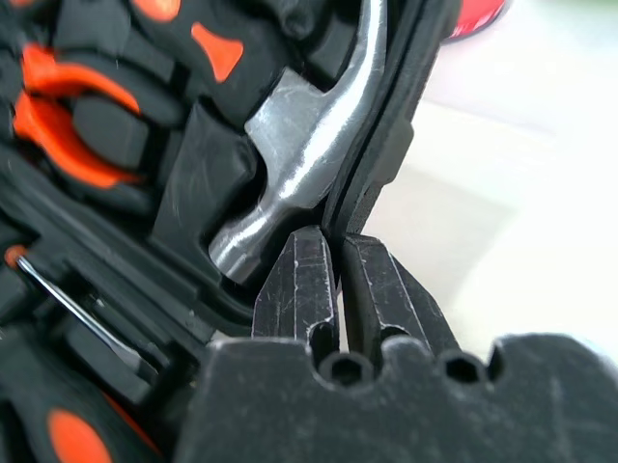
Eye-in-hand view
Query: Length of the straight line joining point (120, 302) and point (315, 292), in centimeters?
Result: 8.6 centimeters
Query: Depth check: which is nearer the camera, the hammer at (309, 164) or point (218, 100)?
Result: the hammer at (309, 164)
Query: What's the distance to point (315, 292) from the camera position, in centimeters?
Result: 6.2 centimeters
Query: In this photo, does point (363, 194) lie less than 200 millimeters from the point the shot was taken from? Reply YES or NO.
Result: YES
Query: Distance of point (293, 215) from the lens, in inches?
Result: 3.7 inches
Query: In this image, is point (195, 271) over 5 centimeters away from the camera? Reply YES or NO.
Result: YES
